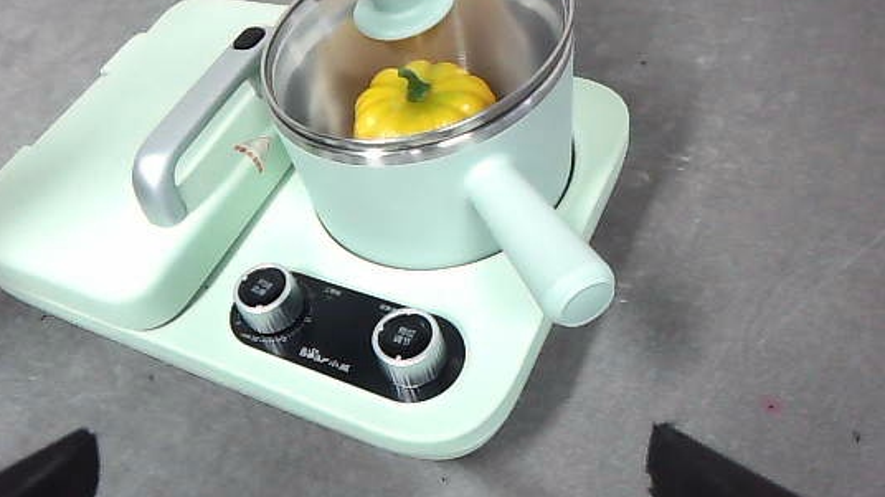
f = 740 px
(1) Say how far the tool tip is from the wide mint base appliance at x=243, y=293. Answer in millimetres. Number only.
Solution: 273
(2) In this wrist-cam shot, is the steel handle at x=157, y=156 on the left or the right side of the fingers?
Solution: left
(3) By how much should the gripper move forward to bring its tips level with the steel handle at x=157, y=156 in millimetres? Number only.
Solution: 288
